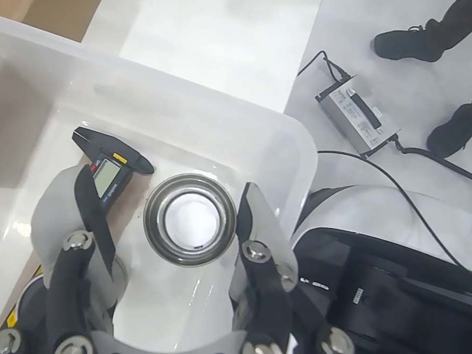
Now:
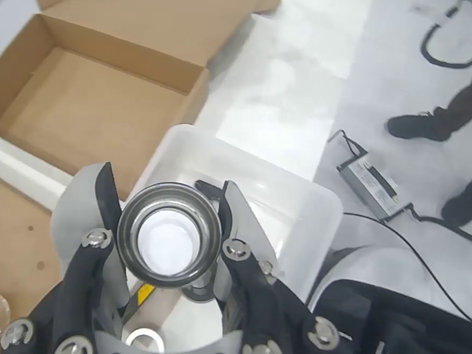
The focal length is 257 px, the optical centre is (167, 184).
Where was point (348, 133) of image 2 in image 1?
[329, 54]
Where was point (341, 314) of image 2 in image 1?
[318, 263]
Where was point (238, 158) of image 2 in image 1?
[125, 74]
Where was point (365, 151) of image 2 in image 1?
[348, 76]
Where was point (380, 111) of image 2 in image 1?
[367, 26]
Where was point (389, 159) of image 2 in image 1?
[374, 85]
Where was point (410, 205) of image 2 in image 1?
[394, 136]
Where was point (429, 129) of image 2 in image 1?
[420, 47]
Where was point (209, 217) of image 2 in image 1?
moved
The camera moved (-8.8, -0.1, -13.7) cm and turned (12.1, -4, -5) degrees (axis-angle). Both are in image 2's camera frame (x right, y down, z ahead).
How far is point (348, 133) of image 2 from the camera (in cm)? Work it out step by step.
Same point in image 1: (329, 54)
Lens distortion: too large to triangulate
Depth ≈ 109.9 cm
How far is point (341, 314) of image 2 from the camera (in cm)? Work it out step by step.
Same point in image 1: (318, 263)
Lens distortion: too large to triangulate
Depth ≈ 70.3 cm
